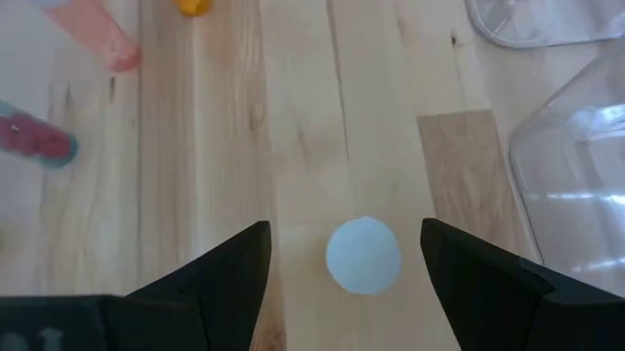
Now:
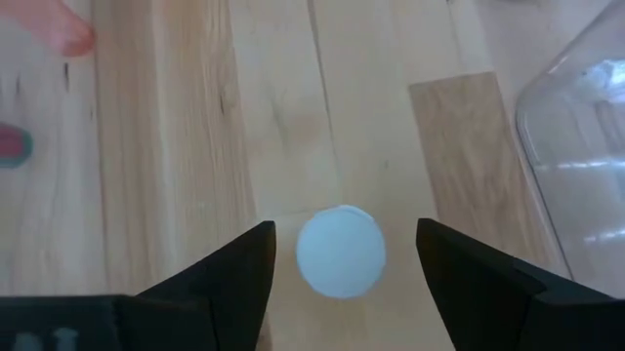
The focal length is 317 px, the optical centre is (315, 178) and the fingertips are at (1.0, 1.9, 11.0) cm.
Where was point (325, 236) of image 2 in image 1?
[352, 240]
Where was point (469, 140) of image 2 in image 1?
[467, 168]
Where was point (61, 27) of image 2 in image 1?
[112, 47]
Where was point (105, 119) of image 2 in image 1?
[146, 129]
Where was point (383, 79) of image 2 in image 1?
[394, 110]
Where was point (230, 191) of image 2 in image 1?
[256, 199]
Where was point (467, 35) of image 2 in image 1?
[469, 77]
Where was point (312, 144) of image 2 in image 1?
[331, 164]
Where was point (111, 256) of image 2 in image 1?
[144, 255]
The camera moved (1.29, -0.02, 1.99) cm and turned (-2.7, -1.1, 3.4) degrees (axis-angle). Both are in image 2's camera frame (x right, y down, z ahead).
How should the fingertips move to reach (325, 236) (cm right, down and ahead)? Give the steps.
Match in image 1: (352, 240)
Lens distortion: small
Corrected for the turn = (352, 240) rotated by (2.7, 1.1, -3.4) degrees = (361, 222)
Parallax in x = 361 − 325 = 36 px
Pixels from centre = 361 − 315 = 46 px
Depth = (focal length × move right − pixels from centre × move ahead) / parallax = (317 × 1.29 − 46 × 1.99) / 36 = (408.93 − 91.54) / 36 = 317.39 / 36 = 8.8 cm
Right of the camera = (x − centre x) × depth / focal length = (325 − 315) × 8.8 / 317 = 0.3 cm
Down from the camera = (y − centre y) × depth / focal length = (236 − 178) × 8.8 / 317 = 1.6 cm
From the fingertips = (right, down, depth) − fingertips = (0.3, 1.6, 8.8) − (1.0, 1.9, 11.0) = (-0.7, -0.3, -2.2) cm
Is that point where the fingertips would close? maybe
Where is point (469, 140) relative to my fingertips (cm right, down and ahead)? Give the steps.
Match in image 1: (467, 168)
Lens distortion: small
Corrected for the turn = (467, 168) rotated by (2.7, 1.1, -3.4) degrees = (474, 144)
Parallax in x = 474 − 469 = 5 px, too small to triangulate
Estimated depth ≈ 15.9 cm
Right of the camera = (x − centre x) × depth / focal length = (469 − 315) × 15.9 / 317 = 7.7 cm
Down from the camera = (y − centre y) × depth / focal length = (140 − 178) × 15.9 / 317 = -1.9 cm
From the fingertips = (right, down, depth) − fingertips = (7.7, -1.9, 15.9) − (1.0, 1.9, 11.0) = (6.7, -3.8, 4.9) cm
Is that point where the fingertips would close? no
